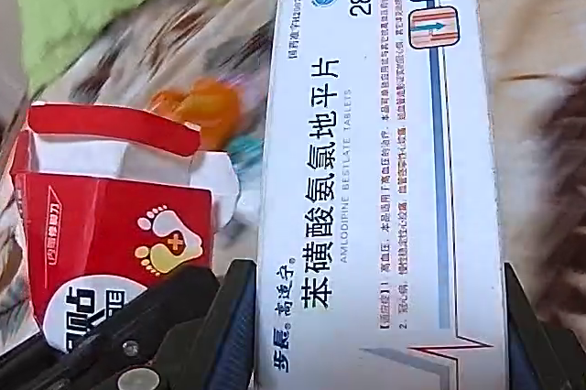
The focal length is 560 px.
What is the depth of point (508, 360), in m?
0.092
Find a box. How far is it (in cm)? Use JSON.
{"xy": [379, 293], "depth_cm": 9.8}
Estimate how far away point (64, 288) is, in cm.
15.7
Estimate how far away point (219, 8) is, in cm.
63.4
